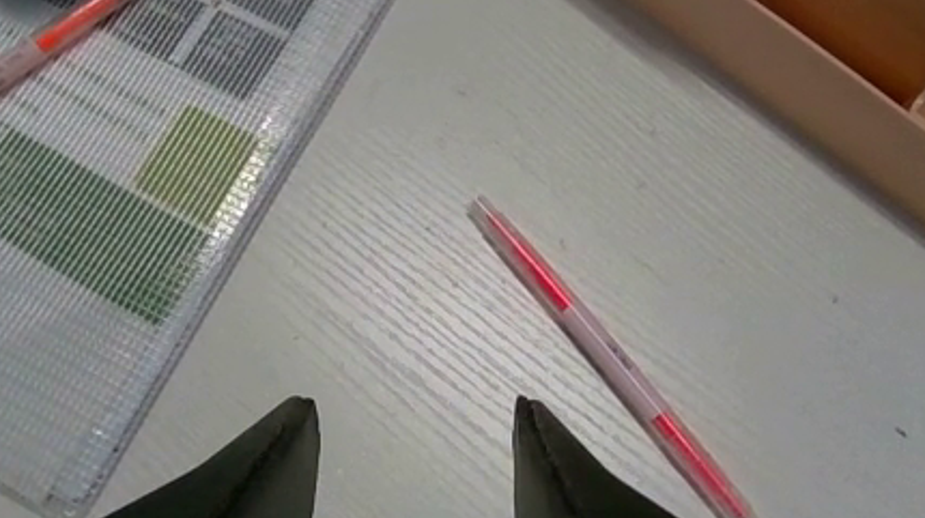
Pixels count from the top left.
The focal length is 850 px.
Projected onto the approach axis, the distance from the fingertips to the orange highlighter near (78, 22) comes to 8.3 inches.
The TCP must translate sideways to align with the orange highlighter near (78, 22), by 5.5 inches left.
